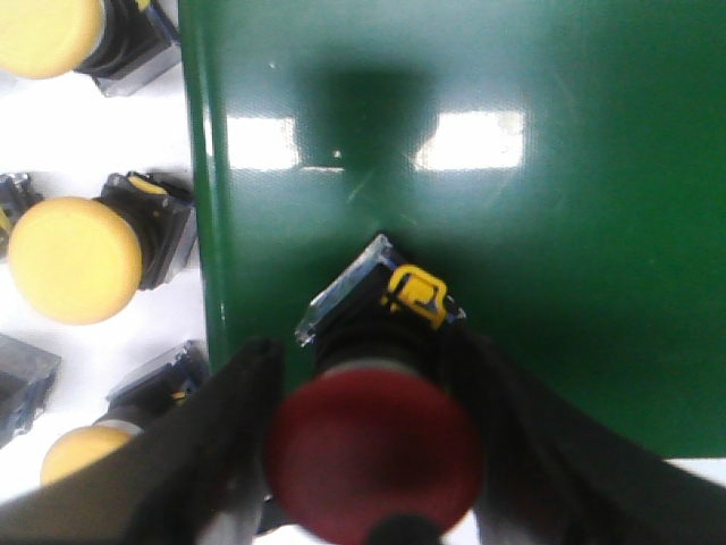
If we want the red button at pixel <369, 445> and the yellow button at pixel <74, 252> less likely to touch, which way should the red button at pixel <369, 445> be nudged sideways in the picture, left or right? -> Right
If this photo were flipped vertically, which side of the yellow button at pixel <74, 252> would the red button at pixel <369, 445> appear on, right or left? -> Right
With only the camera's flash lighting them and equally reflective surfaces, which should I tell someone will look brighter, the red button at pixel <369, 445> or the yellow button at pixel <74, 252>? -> The red button
